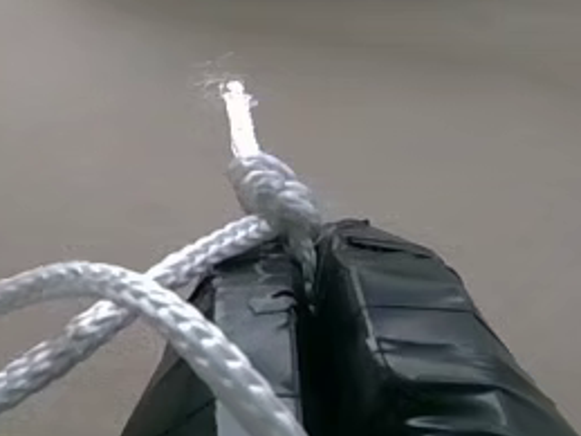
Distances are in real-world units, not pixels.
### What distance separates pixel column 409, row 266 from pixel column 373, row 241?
Roughly 5 mm.

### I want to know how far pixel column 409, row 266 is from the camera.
Roughly 80 mm.

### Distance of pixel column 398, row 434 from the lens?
Roughly 62 mm.

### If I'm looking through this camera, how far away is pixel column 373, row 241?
Roughly 84 mm.

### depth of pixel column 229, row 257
Roughly 85 mm.

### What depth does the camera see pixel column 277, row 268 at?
Roughly 83 mm.

